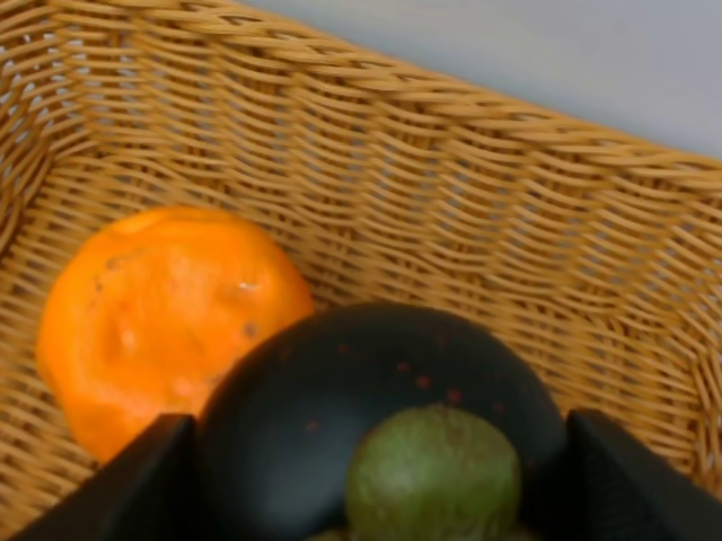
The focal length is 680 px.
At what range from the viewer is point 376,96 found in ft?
0.660

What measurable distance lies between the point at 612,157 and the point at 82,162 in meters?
0.177

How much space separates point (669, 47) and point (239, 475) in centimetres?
16.7

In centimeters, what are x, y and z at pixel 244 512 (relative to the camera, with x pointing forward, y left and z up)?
(9.1, 1.5, -3.1)

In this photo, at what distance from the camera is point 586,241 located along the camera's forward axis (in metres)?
0.219

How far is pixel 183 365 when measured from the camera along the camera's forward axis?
15.9 centimetres

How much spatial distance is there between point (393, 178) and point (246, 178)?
5.2cm

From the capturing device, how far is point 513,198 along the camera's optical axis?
21.3 centimetres

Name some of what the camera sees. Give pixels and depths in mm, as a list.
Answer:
- dark mangosteen (385, 417): 90 mm

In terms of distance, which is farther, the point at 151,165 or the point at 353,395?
the point at 151,165

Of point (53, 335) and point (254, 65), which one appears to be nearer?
point (53, 335)

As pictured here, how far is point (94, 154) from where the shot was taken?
0.805ft

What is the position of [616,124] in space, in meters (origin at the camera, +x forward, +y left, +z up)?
(0.209, -0.078, 0.046)

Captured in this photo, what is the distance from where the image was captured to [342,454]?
0.088 meters

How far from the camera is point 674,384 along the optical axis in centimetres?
23.1

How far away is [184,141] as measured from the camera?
0.233 m

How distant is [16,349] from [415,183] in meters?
0.136
